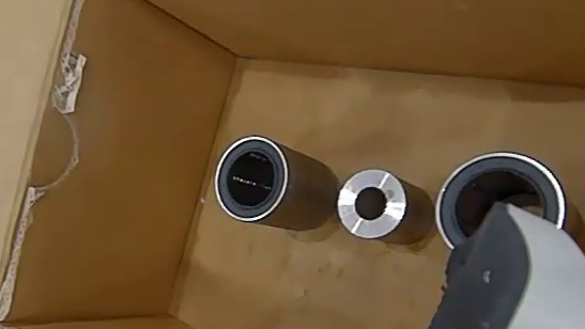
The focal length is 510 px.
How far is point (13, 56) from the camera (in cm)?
29.9
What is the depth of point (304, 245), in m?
0.355
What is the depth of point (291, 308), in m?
0.355
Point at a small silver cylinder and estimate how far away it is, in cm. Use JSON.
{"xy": [376, 206], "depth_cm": 28.7}
